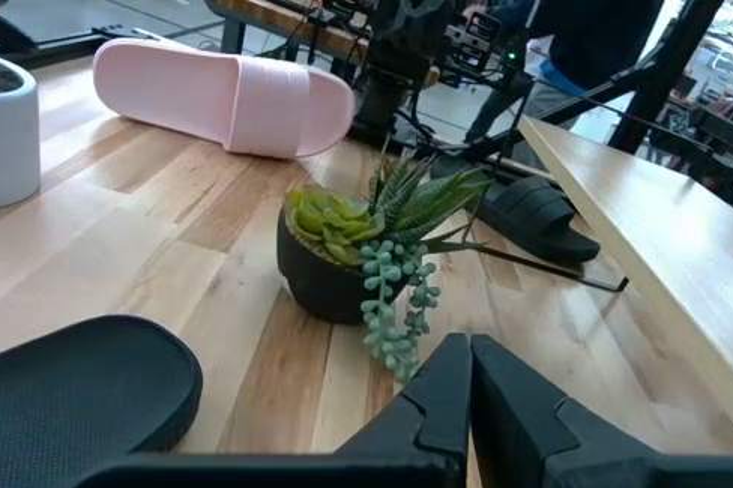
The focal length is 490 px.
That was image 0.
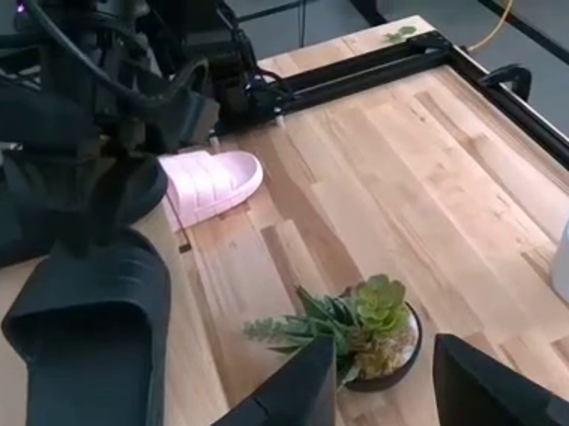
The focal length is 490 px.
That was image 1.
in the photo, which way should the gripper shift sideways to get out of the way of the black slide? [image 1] right
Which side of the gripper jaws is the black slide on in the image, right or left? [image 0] left
